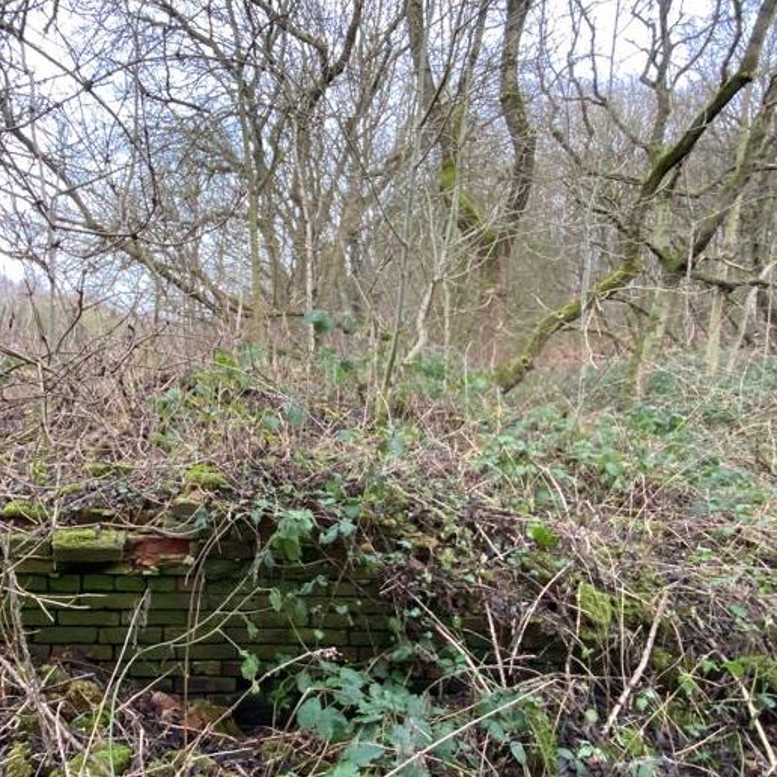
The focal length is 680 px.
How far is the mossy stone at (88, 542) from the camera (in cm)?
318.9
